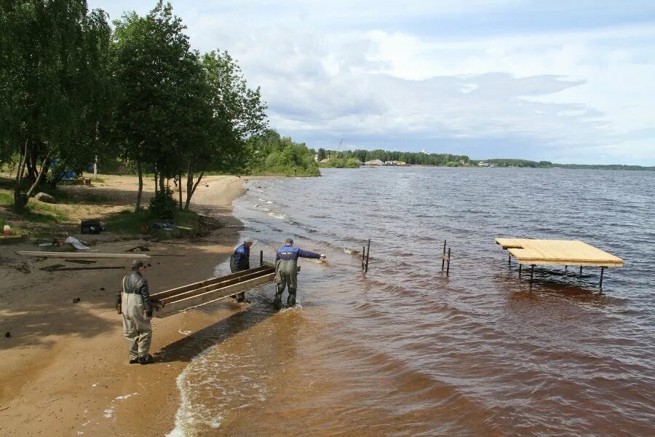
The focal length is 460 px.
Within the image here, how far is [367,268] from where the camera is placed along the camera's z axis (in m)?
20.7

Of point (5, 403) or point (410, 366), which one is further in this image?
point (410, 366)

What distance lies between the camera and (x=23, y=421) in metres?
7.15

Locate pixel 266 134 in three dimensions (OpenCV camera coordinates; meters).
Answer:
(-3.77, -5.15, 28.50)

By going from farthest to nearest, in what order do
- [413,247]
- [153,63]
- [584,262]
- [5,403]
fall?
1. [413,247]
2. [153,63]
3. [584,262]
4. [5,403]

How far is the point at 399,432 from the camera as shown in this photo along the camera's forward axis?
782cm

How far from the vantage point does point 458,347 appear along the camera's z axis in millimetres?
11969

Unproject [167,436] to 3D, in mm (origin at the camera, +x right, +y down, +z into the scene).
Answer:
(-2456, 3336, 7113)

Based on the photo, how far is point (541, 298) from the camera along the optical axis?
17141 mm

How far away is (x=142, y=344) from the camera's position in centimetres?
941

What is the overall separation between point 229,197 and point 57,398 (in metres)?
47.2

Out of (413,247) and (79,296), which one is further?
(413,247)

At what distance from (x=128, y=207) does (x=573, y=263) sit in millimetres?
25307

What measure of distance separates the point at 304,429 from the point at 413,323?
673 cm

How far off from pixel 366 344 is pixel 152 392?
5327mm

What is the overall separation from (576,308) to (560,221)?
2556 cm

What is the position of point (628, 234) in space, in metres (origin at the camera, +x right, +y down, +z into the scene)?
(21.47, 1.12, 33.16)

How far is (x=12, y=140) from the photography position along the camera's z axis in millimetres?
16516

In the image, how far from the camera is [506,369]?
10.7 meters

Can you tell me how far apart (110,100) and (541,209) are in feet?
145

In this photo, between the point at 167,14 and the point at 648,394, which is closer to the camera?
the point at 648,394

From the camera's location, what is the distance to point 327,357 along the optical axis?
10773 mm

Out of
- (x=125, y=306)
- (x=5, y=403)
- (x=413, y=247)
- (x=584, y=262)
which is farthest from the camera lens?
(x=413, y=247)
